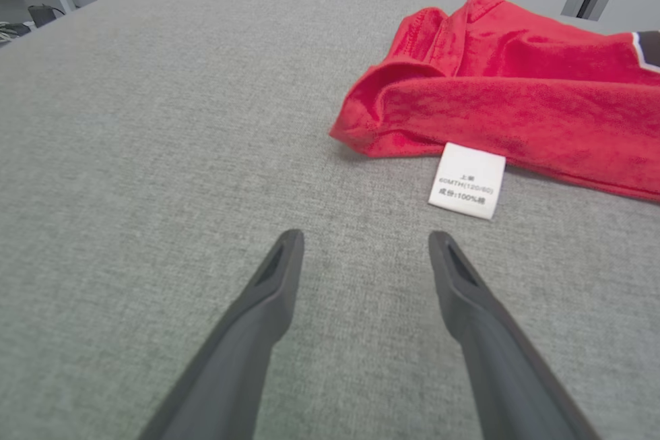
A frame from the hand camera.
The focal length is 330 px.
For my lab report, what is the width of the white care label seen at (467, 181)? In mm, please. approx. 27 millimetres
